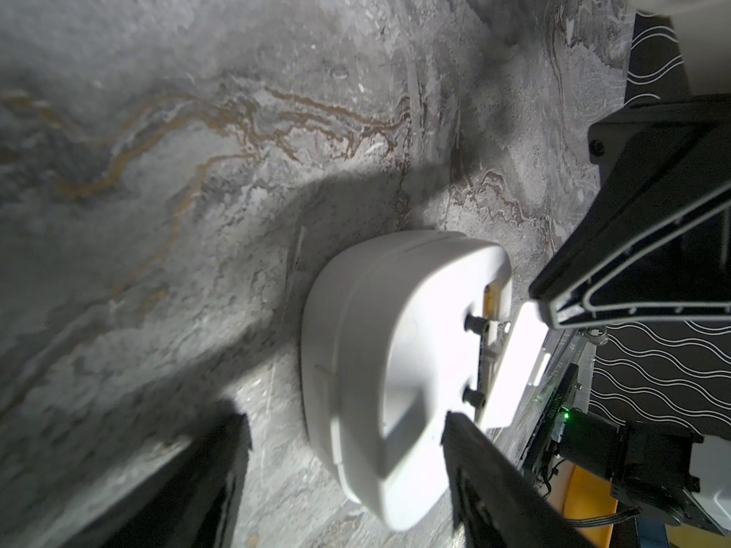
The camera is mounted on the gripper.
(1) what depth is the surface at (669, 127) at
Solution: Approx. 5.2 inches
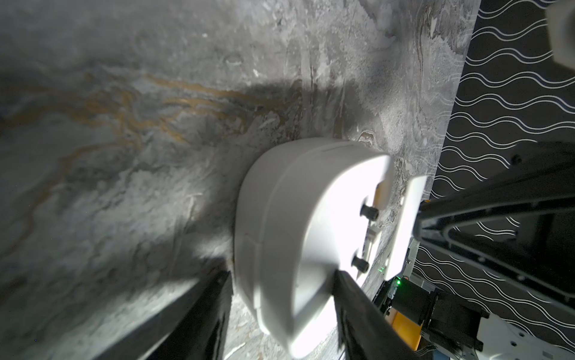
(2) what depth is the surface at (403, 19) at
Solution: Approx. 6.2 inches
